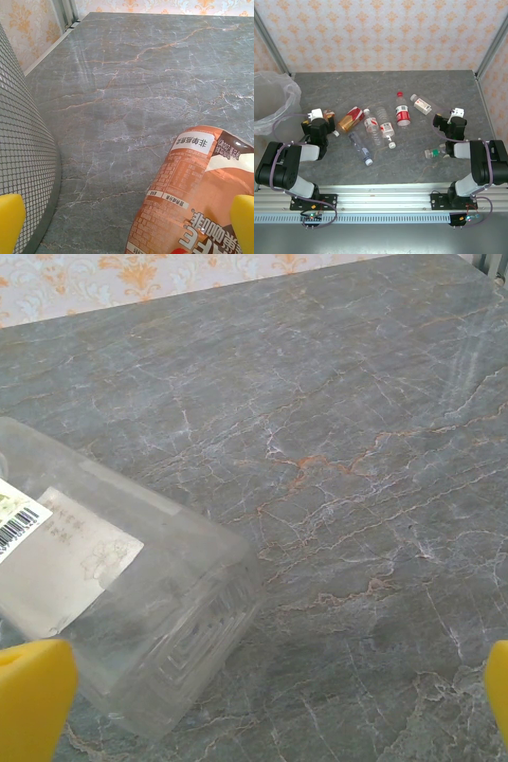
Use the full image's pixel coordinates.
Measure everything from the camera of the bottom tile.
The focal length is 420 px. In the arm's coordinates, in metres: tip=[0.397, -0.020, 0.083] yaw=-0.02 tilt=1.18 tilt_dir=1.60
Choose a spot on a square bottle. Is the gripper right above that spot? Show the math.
Square bottle: pixel (86, 583)
Going straight down, the gripper lands at: (303, 732)
Offset right in the image ~ -0.065 m
Offset up in the image ~ 0.034 m
Image right, in the arm's axes = (cos(yaw), sin(yaw)) = (cos(-0.02), sin(-0.02)) = (1.000, -0.020)
Image up, in the arm's axes = (-sin(yaw), cos(yaw)) = (0.020, 1.000)
Move = offset right * image right + offset up * image up = -0.065 * (1.000, -0.020) + 0.034 * (0.020, 1.000) = (-0.064, 0.035) m
Goal = tip + move = (0.397, -0.020) + (-0.064, 0.035) = (0.333, 0.015) m
Length of the move = sqrt((-0.064)**2 + 0.035**2) = 0.073 m
Lined up (within 0.02 m)? 0.073 >= 0.02, so no
